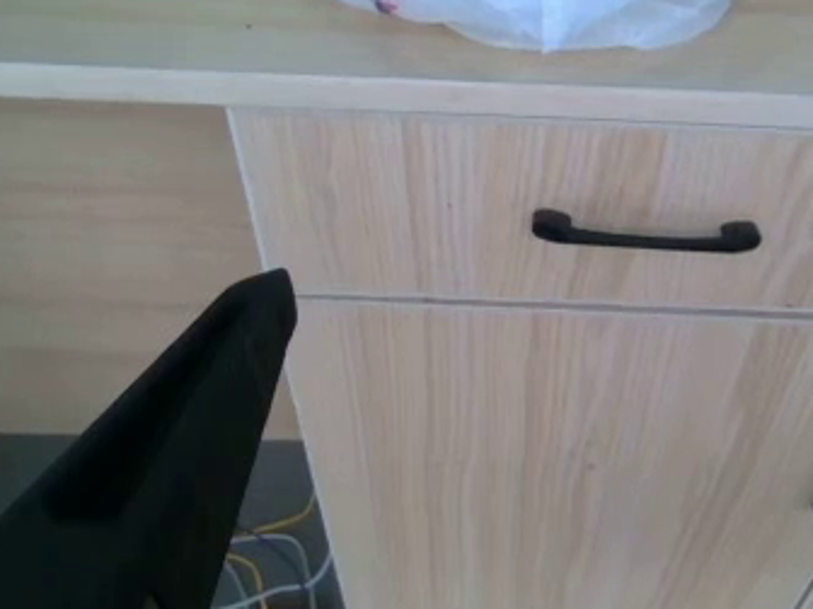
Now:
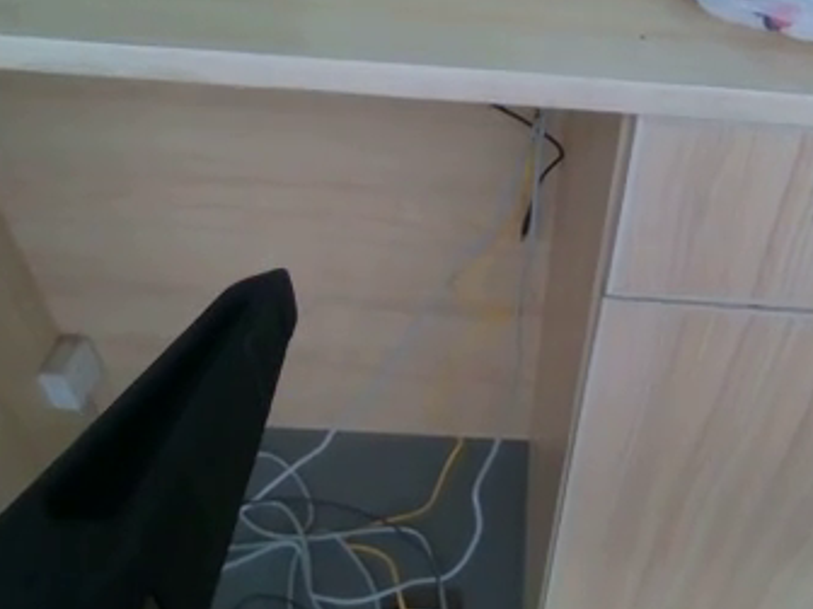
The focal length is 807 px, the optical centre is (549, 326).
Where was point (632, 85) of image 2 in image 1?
[198, 75]
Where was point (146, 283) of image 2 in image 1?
[0, 295]
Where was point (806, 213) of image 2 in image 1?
[440, 202]
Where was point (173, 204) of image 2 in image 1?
[10, 215]
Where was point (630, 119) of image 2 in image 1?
[221, 110]
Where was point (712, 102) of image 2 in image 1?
[293, 90]
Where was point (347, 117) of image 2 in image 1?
[165, 121]
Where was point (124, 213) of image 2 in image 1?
out of view
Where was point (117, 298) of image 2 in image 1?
out of view
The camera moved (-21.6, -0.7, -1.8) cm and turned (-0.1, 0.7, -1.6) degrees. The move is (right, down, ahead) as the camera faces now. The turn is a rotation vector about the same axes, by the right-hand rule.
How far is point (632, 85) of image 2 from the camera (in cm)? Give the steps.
Match in image 1: (198, 75)
Lens distortion: small
With the camera's turn undone = (198, 75) rotated by (0.1, -0.7, 1.6) degrees = (193, 62)
Parallax in x = 193 - 632 = -439 px
Pixels from centre = 193 - 549 = -356 px
Depth = (focal length * move right - pixels from centre * move ahead) / parallax = (807 * (-21.6) - (-356) * (-1.8)) / (-439) = (-17431.2 - 640.8) / (-439) = -18072 / (-439) = 41.2 cm
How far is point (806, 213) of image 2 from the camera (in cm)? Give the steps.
Match in image 1: (440, 202)
Lens distortion: small
With the camera's turn undone = (440, 202) rotated by (0.1, -0.7, 1.6) degrees = (433, 197)
Parallax in x = 433 - 806 = -373 px
Pixels from centre = 433 - 549 = -116 px
Depth = (focal length * move right - pixels from centre * move ahead) / parallax = (807 * (-21.6) - (-116) * (-1.8)) / (-373) = (-17431.2 - 208.8) / (-373) = -17640 / (-373) = 47.3 cm
